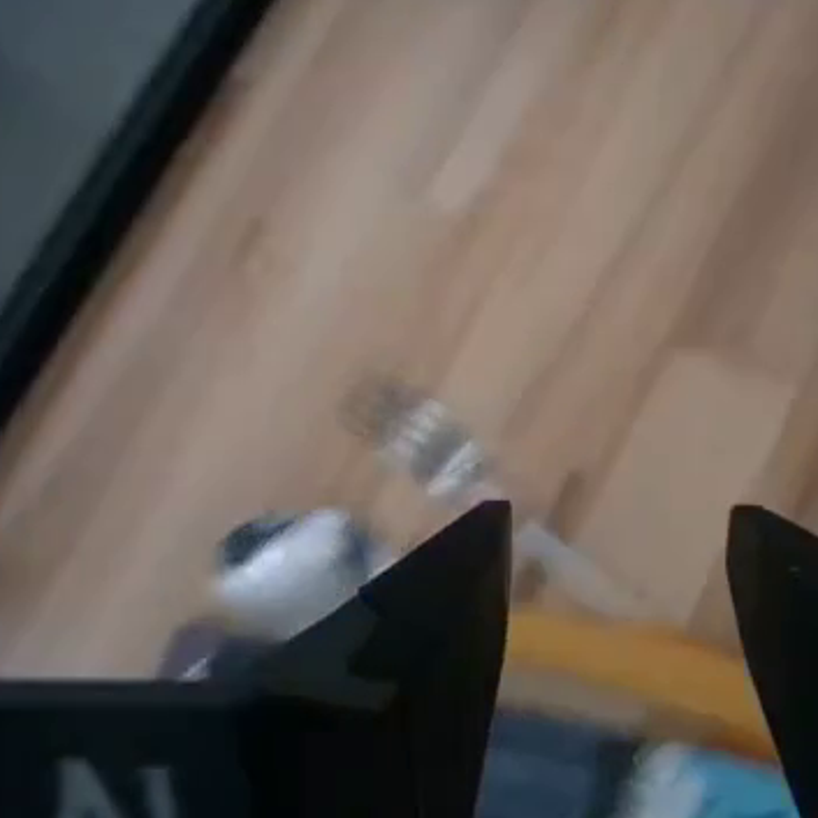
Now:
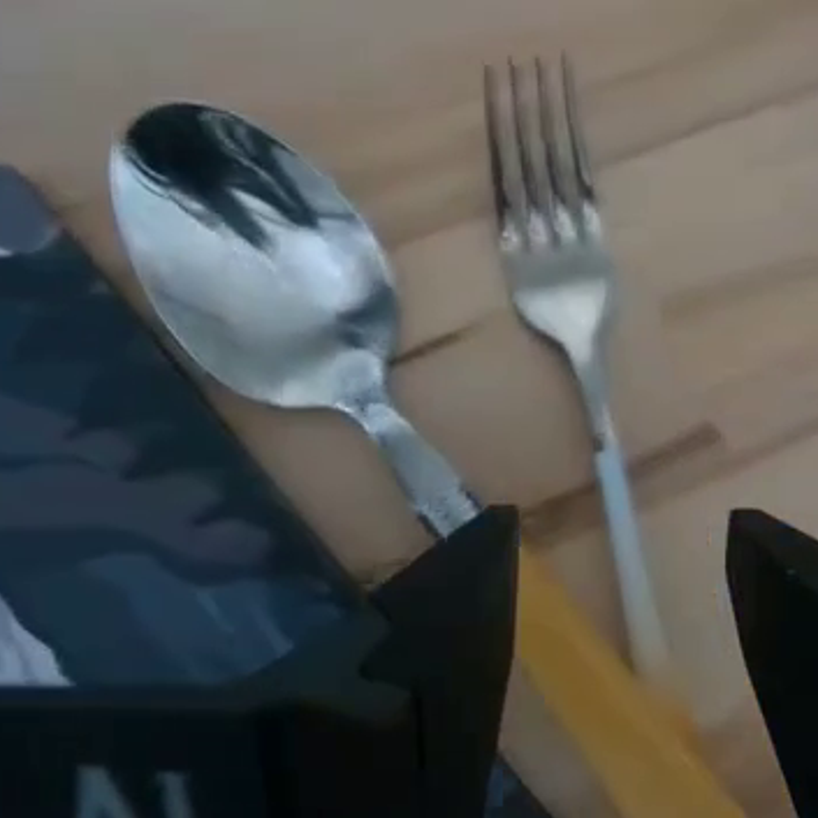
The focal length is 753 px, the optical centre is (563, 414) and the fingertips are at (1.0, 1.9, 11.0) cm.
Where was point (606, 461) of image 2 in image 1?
[530, 527]
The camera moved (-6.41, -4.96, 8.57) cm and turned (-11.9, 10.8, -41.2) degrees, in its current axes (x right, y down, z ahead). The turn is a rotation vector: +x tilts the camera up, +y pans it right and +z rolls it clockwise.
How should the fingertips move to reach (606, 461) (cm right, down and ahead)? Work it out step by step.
Match in image 1: (530, 527)
Lens distortion: small
Without the rotation = (530, 527) rotated by (11.9, -10.8, 41.2) degrees = (383, 282)
Shift in x = 383 - 606 = -223 px
Pixels from centre = 383 - 563 = -180 px
Depth = (focal length * move right - pixels from centre * move ahead) / shift = (753 * (-6.41) - (-180) * 8.57) / (-223) = (-4826.73 - (-1542.6)) / (-223) = -3284.13 / (-223) = 14.7 cm
Right of the camera = (x - centre x) * depth / focal length = (606 - 563) * 14.7 / 753 = 0.8 cm
Down from the camera = (y - centre y) * depth / focal length = (461 - 414) * 14.7 / 753 = 0.9 cm
Offset = (right, down, depth) - fingertips = (0.8, 0.9, 14.7) - (1.0, 1.9, 11.0) = (-0.2, -1.0, 3.7) cm
Between the fingers? no
